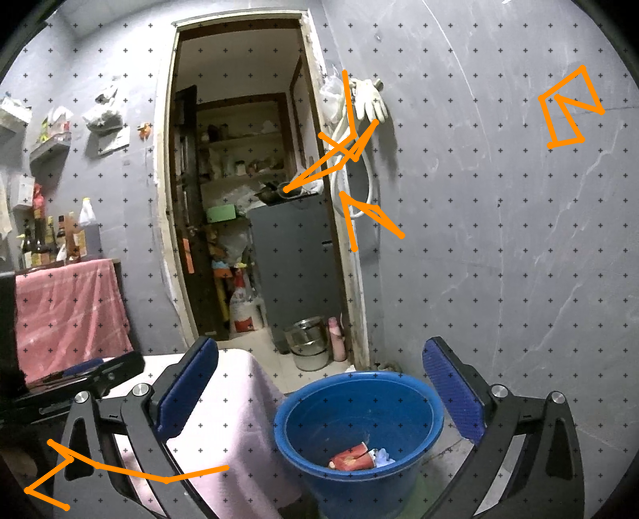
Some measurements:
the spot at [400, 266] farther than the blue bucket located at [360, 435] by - 41.7 centimetres
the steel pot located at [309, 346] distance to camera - 112.3 centimetres
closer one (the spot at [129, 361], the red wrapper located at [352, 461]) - The spot at [129, 361]
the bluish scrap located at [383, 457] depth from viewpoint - 40.0 centimetres
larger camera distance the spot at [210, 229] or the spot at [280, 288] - The spot at [210, 229]
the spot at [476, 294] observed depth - 52.4 centimetres
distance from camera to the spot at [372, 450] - 43.0 centimetres
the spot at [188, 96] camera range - 139.5 centimetres
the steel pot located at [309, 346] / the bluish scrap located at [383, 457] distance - 74.6 centimetres
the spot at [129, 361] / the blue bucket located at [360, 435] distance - 49.7 centimetres
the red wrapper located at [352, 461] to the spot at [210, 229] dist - 180.9 centimetres
